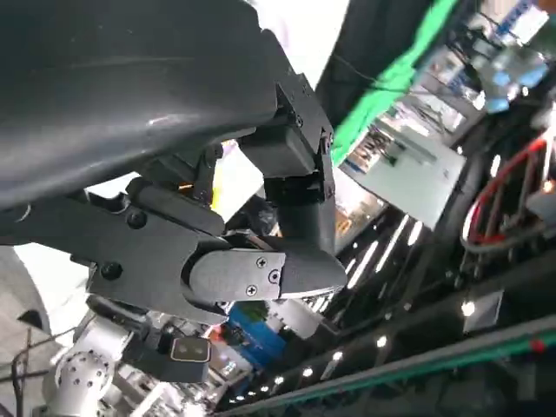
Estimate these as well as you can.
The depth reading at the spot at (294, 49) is 482 mm.
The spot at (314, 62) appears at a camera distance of 609 mm.
